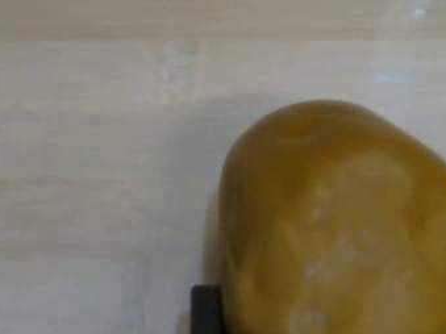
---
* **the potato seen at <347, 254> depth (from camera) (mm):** 149
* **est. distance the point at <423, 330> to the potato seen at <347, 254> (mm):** 19
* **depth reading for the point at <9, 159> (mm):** 242
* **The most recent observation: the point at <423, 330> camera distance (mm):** 148
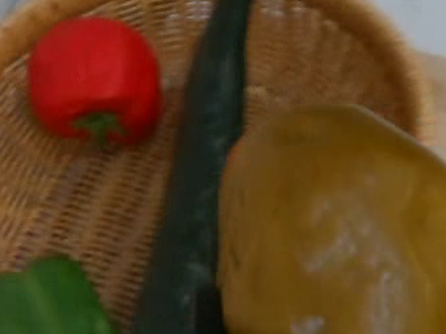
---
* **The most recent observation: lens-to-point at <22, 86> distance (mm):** 475
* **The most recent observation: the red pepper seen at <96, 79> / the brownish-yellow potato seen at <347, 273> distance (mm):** 316
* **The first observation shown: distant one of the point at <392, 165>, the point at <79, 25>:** point at <79, 25>
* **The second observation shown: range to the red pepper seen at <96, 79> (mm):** 440
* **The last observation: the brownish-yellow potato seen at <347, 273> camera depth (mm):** 146
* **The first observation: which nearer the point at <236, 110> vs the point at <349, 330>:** point at <349, 330>
